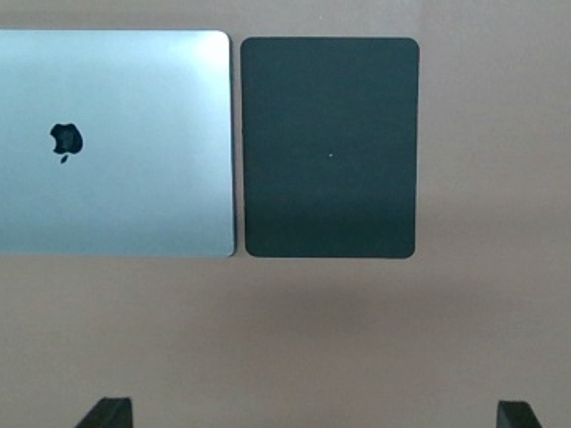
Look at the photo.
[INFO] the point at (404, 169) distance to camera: 570 millimetres.
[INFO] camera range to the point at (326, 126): 570 millimetres.
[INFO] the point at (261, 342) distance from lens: 628 millimetres.
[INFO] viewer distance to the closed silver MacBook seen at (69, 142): 598 millimetres.
